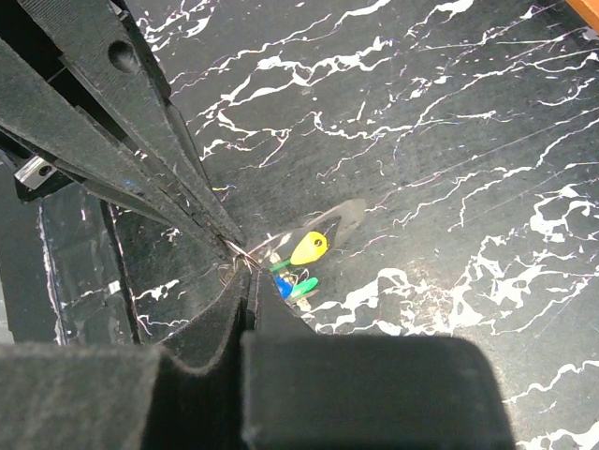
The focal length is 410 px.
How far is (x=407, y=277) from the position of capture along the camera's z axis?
302 millimetres

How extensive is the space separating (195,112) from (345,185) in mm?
156

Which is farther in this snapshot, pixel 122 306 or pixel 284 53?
pixel 284 53

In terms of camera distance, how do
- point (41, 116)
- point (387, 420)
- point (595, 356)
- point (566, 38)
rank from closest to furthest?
1. point (387, 420)
2. point (41, 116)
3. point (595, 356)
4. point (566, 38)

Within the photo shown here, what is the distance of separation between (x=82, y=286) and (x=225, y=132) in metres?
0.187

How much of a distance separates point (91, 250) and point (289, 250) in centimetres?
18.5

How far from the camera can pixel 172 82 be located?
14.97 inches

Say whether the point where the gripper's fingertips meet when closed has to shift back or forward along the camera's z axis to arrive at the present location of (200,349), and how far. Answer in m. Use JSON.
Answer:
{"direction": "back", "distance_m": 0.074}

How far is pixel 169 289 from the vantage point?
0.333 metres

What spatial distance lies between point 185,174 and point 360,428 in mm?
122

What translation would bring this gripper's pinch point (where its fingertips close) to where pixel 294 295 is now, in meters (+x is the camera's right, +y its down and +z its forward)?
(0.013, 0.035, 0.164)

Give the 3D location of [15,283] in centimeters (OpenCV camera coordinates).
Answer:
(-26.7, 5.5, 36.1)

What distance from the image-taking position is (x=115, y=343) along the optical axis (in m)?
0.333

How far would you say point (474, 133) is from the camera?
0.317 metres

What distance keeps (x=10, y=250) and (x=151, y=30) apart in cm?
25.7

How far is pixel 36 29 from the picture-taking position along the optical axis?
114 millimetres

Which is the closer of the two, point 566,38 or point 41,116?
point 41,116

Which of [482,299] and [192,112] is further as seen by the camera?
[192,112]

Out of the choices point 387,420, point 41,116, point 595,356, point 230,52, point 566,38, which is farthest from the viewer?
point 230,52

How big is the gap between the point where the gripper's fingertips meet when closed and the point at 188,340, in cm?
6.9

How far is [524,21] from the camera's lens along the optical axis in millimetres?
330

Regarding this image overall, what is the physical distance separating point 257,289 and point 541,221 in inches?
9.99

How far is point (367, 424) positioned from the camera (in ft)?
0.098

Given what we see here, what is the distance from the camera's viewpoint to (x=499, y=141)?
0.312 m

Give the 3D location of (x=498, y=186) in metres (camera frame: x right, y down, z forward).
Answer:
(0.144, -0.028, 0.305)

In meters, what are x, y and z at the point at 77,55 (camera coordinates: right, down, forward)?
(-0.064, -0.049, 0.113)

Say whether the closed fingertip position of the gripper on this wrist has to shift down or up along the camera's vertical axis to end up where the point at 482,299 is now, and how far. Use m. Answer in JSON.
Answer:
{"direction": "down", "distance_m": 0.033}
